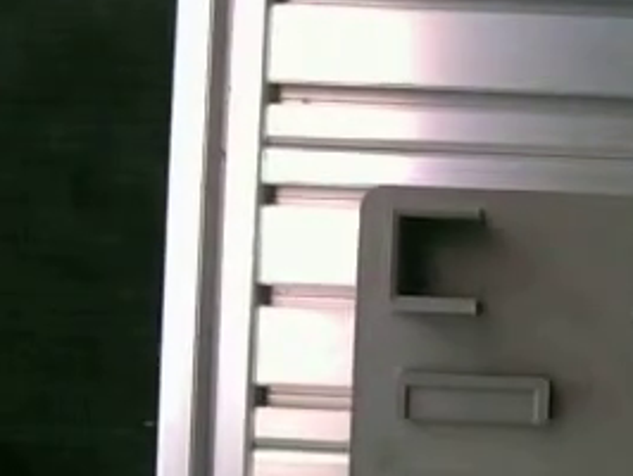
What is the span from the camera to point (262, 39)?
38.7 cm

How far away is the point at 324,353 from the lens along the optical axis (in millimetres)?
377

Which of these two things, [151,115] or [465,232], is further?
[151,115]

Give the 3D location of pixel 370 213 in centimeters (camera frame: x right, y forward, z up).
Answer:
(2.1, 37.1, 1.0)

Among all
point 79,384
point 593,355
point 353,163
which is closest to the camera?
point 593,355

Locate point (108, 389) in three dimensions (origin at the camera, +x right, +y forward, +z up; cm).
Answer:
(-26.3, 127.5, -19.6)

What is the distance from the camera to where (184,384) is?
386mm

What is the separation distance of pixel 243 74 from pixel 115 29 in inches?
38.19

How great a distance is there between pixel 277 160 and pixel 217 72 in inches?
1.71

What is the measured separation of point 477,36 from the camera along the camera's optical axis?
0.371 metres

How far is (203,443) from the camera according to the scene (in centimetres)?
38.8

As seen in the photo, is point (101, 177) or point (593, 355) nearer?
point (593, 355)

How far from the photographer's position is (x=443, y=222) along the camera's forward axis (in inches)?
14.31

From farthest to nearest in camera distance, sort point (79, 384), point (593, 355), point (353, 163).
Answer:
point (79, 384)
point (353, 163)
point (593, 355)

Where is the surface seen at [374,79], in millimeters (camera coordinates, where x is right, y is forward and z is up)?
(24, 378, 62)

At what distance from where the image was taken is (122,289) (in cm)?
128.2

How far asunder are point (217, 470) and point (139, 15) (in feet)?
3.324

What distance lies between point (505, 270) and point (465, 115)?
0.064m

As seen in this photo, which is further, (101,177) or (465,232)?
(101,177)

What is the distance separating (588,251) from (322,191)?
0.108 m

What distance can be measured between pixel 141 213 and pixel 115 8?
27.1 centimetres

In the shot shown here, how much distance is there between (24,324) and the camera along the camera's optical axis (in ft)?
4.276

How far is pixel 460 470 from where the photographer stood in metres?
0.356
